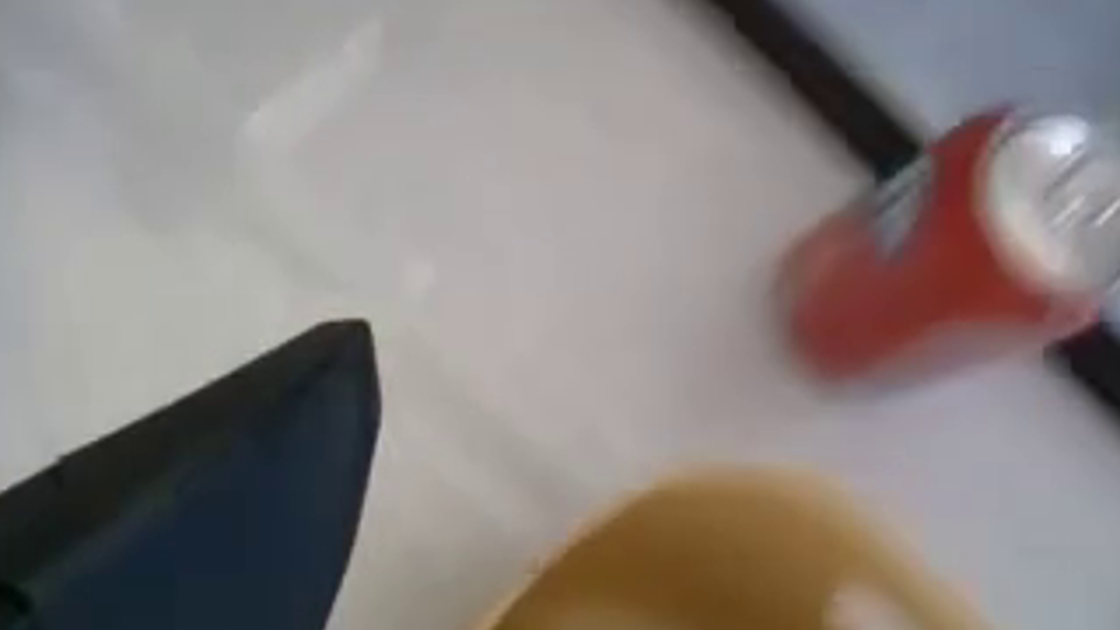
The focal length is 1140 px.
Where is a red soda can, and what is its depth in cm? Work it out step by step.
Location: (964, 267)
Opposite edges: (902, 173), (1029, 349)
Span in the image = sqrt((1029 - 902)**2 + (349 - 173)**2) = 217 px
Physical span ~ 5.9 cm
Distance = focal length * physical span / span in the image = 1140 * 5.9 / 217 = 31.0 cm
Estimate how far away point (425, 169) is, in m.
0.38
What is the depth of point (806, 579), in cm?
27.2
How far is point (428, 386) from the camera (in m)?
0.35
